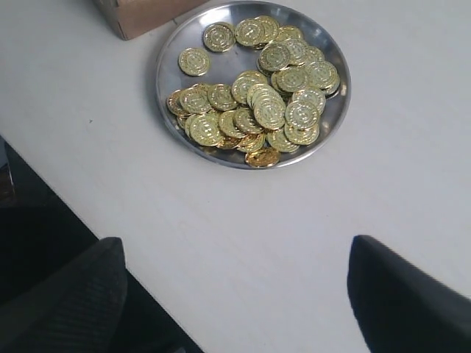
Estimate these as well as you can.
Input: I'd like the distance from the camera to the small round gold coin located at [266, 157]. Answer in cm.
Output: 35.7 cm.
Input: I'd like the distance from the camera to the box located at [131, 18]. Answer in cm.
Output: 39.1 cm.
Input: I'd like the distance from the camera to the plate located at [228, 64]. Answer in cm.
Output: 41.1 cm.
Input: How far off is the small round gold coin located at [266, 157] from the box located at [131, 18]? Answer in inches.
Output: 8.2 in.
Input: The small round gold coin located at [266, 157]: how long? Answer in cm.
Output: 3.3 cm.
